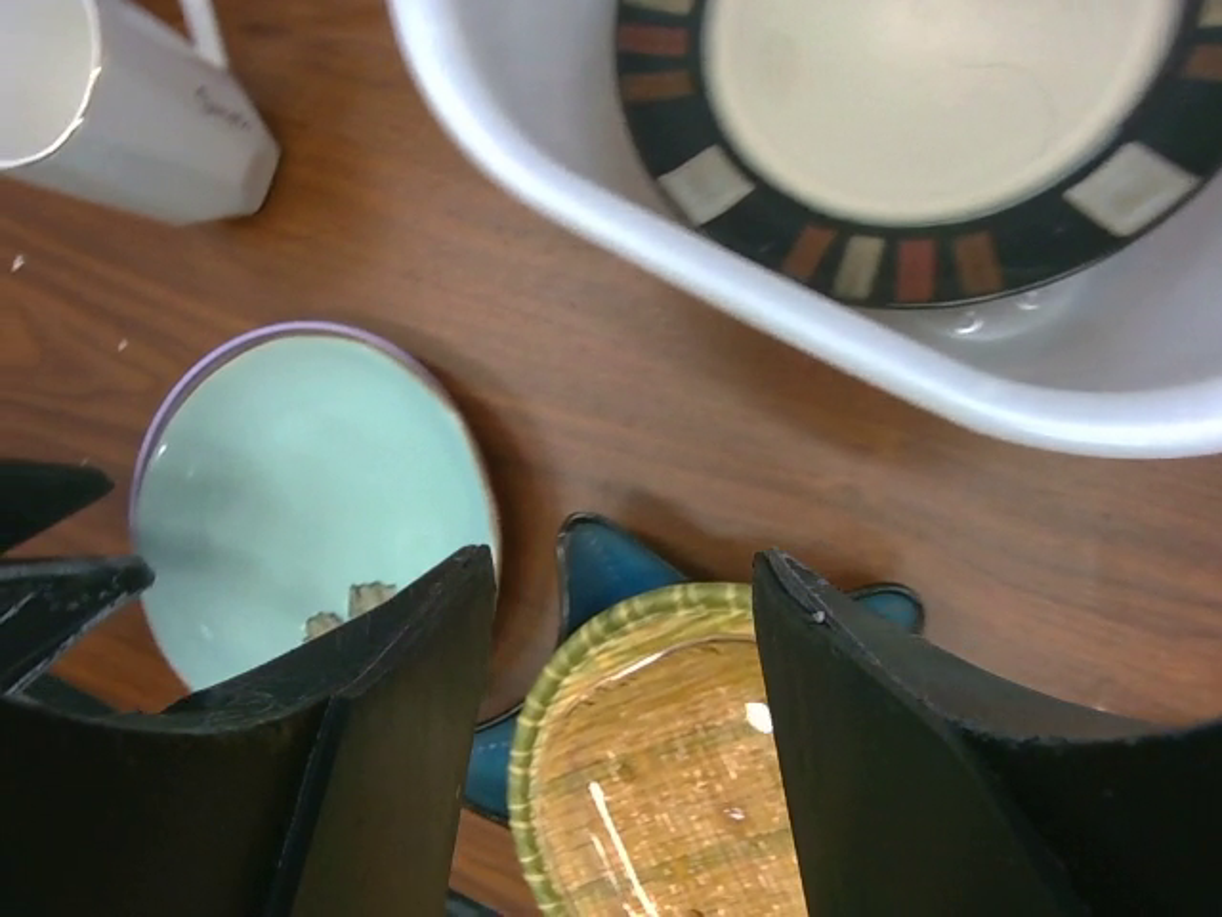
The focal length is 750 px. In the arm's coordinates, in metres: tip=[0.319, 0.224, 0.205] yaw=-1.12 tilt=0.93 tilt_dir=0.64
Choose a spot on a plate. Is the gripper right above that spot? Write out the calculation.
Plate: at (308, 467)
Where the gripper would land: (729, 521)
Offset right in the image ≈ -0.202 m
Offset up in the image ≈ 0.023 m
Image right, in the arm's axes = (cos(yaw), sin(yaw)) = (cos(-1.12), sin(-1.12)) = (0.436, -0.900)
Image up, in the arm's axes = (-sin(yaw), cos(yaw)) = (0.900, 0.436)
Move = offset right × image right + offset up × image up = -0.202 × (0.436, -0.900) + 0.023 × (0.900, 0.436) = (-0.067, 0.192) m
Target = tip + move = (0.319, 0.224) + (-0.067, 0.192) = (0.252, 0.416) m
Distance to move = √((-0.067)² + 0.192²) = 0.203 m
Lined up (within 0.02 m)? 0.203 ≥ 0.02, so no
